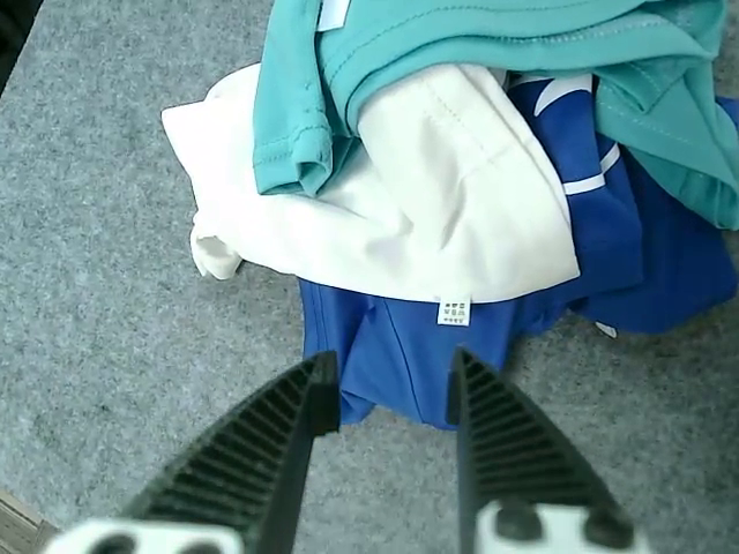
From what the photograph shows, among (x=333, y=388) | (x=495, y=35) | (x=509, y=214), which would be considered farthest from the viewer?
(x=509, y=214)

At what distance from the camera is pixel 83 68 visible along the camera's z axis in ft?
1.064

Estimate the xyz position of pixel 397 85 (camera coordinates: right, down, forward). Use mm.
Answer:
(11, -68, 186)

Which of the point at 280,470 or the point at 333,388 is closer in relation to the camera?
the point at 280,470

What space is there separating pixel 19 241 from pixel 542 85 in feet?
1.031

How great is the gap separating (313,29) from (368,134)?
0.041m

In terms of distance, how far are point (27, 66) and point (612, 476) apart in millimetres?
416

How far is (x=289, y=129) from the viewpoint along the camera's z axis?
19.9 cm

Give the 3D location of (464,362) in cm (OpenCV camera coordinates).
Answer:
(2.3, 2.0, 12.3)

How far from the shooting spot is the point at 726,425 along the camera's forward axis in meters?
0.244

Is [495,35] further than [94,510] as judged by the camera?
No

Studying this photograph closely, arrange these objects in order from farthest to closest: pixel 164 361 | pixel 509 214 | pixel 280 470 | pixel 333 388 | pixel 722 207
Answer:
pixel 164 361, pixel 722 207, pixel 509 214, pixel 333 388, pixel 280 470

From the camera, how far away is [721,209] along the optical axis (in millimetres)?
227

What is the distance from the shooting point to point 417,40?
0.178 m

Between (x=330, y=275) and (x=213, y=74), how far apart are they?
15.5cm

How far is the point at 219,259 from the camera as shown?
28.1cm

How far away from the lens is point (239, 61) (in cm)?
30.4

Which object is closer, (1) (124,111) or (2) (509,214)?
(2) (509,214)

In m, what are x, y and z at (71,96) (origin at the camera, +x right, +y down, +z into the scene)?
(-0.184, -0.113, 0.325)

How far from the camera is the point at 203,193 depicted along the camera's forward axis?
0.246 metres

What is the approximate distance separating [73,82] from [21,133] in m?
0.047

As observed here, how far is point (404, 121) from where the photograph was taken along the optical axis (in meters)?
0.190

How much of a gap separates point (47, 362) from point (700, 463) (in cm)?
35.9
